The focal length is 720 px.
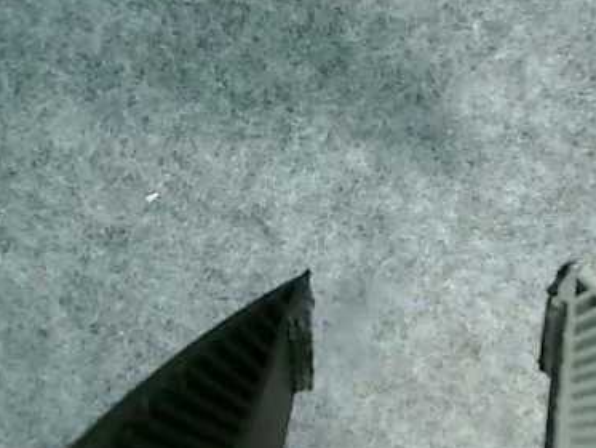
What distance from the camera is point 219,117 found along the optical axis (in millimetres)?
158

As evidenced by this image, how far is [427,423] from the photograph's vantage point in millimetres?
165

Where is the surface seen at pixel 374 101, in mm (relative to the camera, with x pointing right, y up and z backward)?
(16, 26, -151)

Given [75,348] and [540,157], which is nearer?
[540,157]

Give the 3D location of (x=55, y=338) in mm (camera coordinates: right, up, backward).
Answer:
(-56, -26, -174)

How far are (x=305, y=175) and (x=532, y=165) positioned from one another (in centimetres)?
4.9

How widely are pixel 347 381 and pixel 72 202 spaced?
0.243ft

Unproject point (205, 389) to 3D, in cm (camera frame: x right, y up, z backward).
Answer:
(-1.3, -2.3, -10.3)

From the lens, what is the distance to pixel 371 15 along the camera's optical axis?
148 millimetres

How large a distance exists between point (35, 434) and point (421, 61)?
12.4 cm

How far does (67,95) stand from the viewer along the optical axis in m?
0.16

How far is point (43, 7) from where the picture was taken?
0.16m

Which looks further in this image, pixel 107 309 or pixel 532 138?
pixel 107 309

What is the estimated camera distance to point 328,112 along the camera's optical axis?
0.503 feet

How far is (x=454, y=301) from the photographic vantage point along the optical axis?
157 millimetres

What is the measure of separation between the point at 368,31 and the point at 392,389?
7.9 centimetres

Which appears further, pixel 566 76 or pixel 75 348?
pixel 75 348

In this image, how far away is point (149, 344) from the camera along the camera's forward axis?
171mm

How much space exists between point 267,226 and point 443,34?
0.06 metres

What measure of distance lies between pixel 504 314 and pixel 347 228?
0.04 m

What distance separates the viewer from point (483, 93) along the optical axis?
0.15 metres
